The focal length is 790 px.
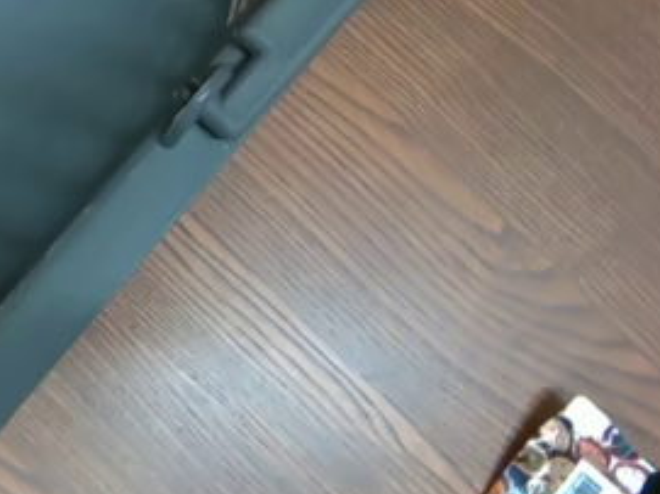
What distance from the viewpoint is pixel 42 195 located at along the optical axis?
38.2 cm

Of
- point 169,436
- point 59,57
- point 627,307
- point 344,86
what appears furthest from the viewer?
point 627,307

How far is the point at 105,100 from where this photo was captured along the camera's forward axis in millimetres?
393

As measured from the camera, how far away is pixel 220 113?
0.519 ft

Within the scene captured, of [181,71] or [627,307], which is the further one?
[627,307]

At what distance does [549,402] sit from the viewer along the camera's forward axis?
0.496 metres

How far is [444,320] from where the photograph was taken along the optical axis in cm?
48.0

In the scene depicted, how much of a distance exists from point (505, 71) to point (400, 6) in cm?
7.4

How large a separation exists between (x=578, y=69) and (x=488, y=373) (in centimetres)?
19.0

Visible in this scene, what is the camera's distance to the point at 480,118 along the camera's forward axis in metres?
0.493

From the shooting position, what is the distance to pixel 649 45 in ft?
1.728

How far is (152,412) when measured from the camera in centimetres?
42.8

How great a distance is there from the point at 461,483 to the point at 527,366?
7.8 centimetres

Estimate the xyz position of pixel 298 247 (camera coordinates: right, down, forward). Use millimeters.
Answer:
(-20, 0, 457)

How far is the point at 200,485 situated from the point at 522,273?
0.223 meters

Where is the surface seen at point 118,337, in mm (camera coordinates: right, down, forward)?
(-117, 50, 425)

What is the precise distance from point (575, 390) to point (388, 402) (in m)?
0.113

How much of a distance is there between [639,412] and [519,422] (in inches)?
2.92

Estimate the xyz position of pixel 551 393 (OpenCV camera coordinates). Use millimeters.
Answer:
(124, 85, 497)

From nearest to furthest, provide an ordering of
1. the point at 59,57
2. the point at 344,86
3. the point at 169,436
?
the point at 59,57 < the point at 169,436 < the point at 344,86

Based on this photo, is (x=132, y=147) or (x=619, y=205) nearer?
(x=132, y=147)

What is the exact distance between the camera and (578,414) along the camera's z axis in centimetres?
49.4
